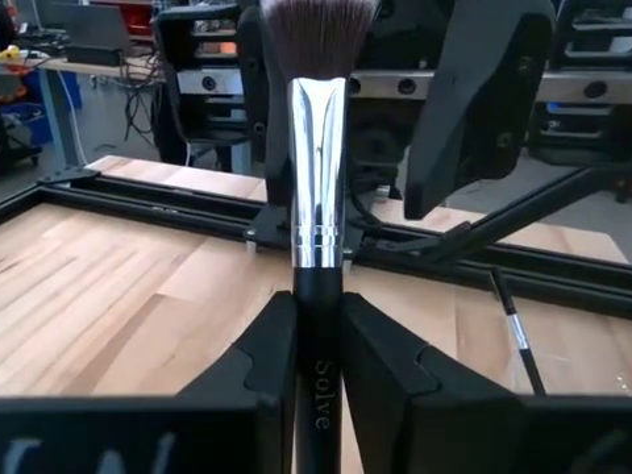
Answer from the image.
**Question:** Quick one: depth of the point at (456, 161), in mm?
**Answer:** 122

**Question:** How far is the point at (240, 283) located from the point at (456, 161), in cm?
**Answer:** 32.8

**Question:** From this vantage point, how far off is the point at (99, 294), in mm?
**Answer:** 389

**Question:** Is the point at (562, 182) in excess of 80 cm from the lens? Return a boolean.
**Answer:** false

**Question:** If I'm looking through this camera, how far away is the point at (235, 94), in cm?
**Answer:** 17.1

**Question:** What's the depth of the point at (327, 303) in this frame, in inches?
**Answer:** 3.9

